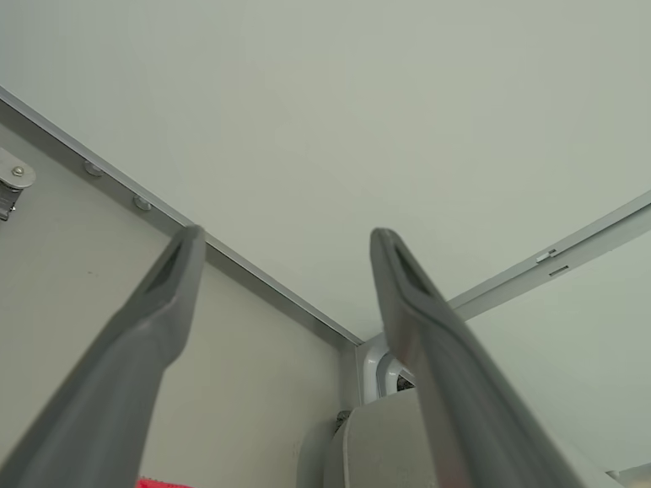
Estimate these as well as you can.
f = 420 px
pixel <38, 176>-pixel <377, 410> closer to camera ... pixel <38, 176>
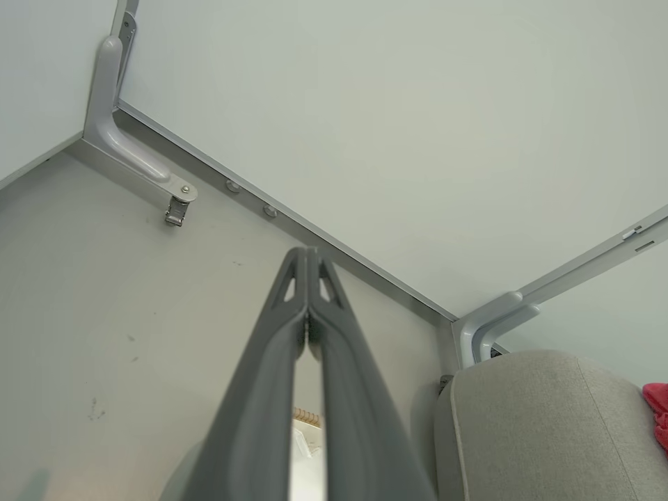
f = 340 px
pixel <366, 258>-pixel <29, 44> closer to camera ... pixel <29, 44>
